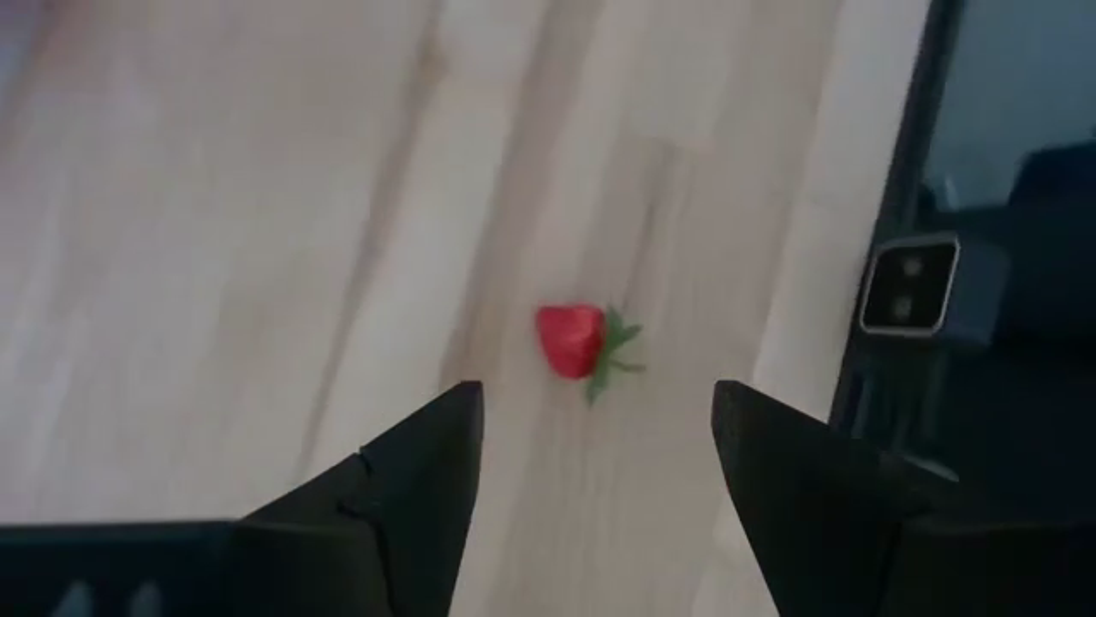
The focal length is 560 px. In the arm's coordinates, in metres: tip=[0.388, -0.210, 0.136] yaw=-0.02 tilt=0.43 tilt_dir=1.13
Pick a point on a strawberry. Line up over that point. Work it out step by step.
Strawberry: pixel (574, 340)
Spot straight below the gripper: (519, 370)
Gap right in the picture ≈ 0.019 m
Gap up in the picture ≈ 0.012 m
Picture right, in the arm's axes = (cos(yaw), sin(yaw)) = (cos(-0.02), sin(-0.02)) = (1.000, -0.020)
Picture up, in the arm's axes = (-sin(yaw), cos(yaw)) = (0.020, 1.000)
Move = gap right × picture right + gap up × picture up = 0.019 × (1.000, -0.020) + 0.012 × (0.020, 1.000) = (0.019, 0.012) m
New position = tip + move = (0.388, -0.210) + (0.019, 0.012) = (0.407, -0.198) m
Length of the move = √(0.019² + 0.012²) = 0.022 m
Lined up to begin with (within 0.02 m)? 0.022 ≥ 0.02, so no
